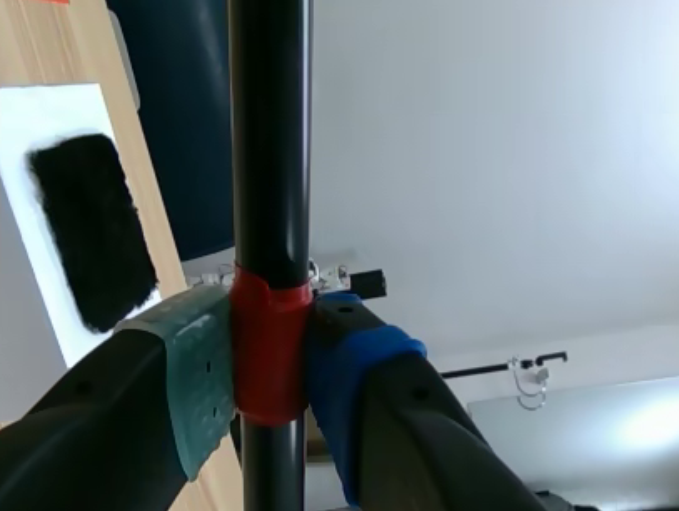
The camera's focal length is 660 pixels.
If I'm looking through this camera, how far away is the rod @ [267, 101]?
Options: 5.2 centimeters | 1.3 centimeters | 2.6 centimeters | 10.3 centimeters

10.3 centimeters

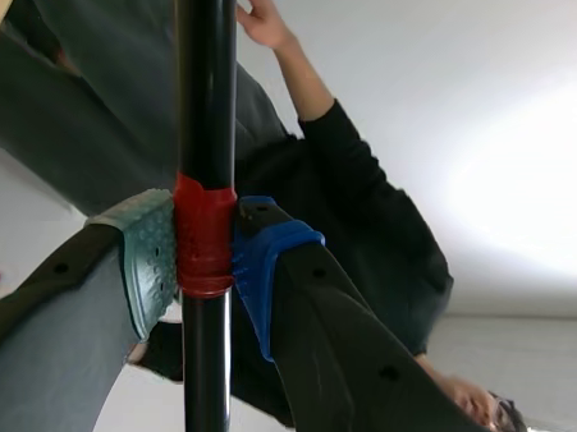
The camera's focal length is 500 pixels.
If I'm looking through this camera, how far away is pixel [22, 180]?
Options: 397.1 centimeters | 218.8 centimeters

218.8 centimeters

